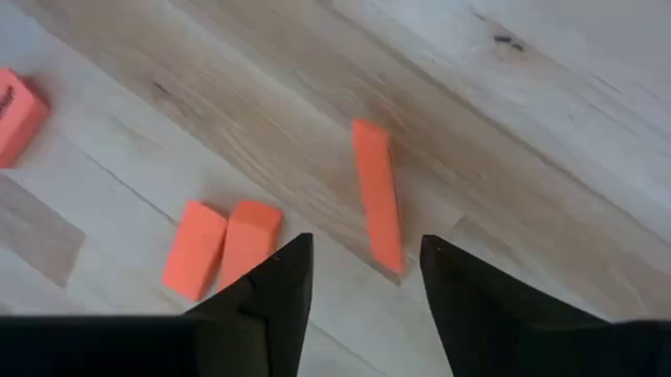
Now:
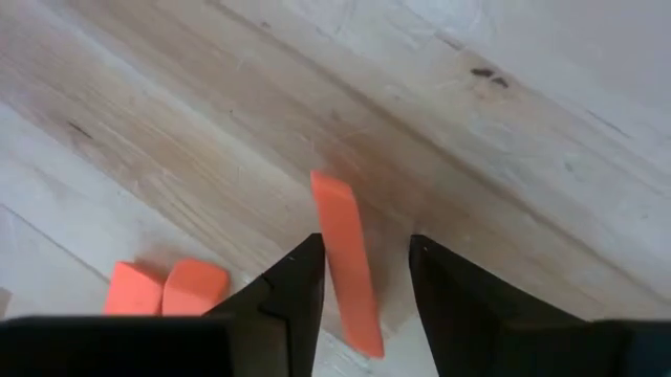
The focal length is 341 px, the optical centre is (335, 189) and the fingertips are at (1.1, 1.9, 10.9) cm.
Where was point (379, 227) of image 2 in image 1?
[411, 167]
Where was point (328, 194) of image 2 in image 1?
[366, 139]
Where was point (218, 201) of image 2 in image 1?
[276, 148]
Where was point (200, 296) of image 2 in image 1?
[260, 228]
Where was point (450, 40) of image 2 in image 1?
[477, 12]
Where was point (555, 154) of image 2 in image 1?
[560, 107]
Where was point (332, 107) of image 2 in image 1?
[378, 67]
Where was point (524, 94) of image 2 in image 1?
[537, 57]
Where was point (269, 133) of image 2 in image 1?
[324, 88]
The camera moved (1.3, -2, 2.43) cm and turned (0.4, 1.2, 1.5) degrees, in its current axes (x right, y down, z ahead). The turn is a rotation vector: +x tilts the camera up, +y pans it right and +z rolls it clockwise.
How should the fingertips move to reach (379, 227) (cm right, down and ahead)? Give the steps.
Same point in image 1: (411, 167)
Lens distortion: small
Without the rotation = (411, 167) rotated by (-0.4, -1.2, -1.5) degrees = (403, 168)
Disparity in y = 168 - 227 = -59 px
Pixels from centre = 168 - 189 = -21 px
Depth = (focal length · move down - pixels from centre · move ahead) / disparity = (341 · (-2) - (-21) · 2.43) / (-59) = (-682 - (-51.03)) / (-59) = -630.97 / (-59) = 10.7 cm
Right of the camera = (x - centre x) · depth / focal length = (379 - 335) · 10.7 / 341 = 1.4 cm
Down from the camera = (y - centre y) · depth / focal length = (227 - 189) · 10.7 / 341 = 1.2 cm
Offset = (right, down, depth) - fingertips = (1.4, 1.2, 10.7) - (1.1, 1.9, 10.9) = (0.3, -0.7, -0.2) cm
Would the fingertips close on that exact spot? yes
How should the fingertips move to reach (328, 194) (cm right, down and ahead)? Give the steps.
Same point in image 1: (366, 139)
Lens distortion: small
Without the rotation = (366, 139) rotated by (-0.4, -1.2, -1.5) degrees = (358, 141)
Disparity in y = 141 - 194 = -53 px
Pixels from centre = 141 - 189 = -48 px
Depth = (focal length · move down - pixels from centre · move ahead) / disparity = (341 · (-2) - (-48) · 2.43) / (-53) = (-682 - (-116.64)) / (-53) = -565.36 / (-53) = 10.7 cm
Right of the camera = (x - centre x) · depth / focal length = (328 - 335) · 10.7 / 341 = -0.2 cm
Down from the camera = (y - centre y) · depth / focal length = (194 - 189) · 10.7 / 341 = 0.2 cm
Offset = (right, down, depth) - fingertips = (-0.2, 0.2, 10.7) - (1.1, 1.9, 10.9) = (-1.3, -1.7, -0.2) cm
Would the fingertips close on that exact spot? maybe
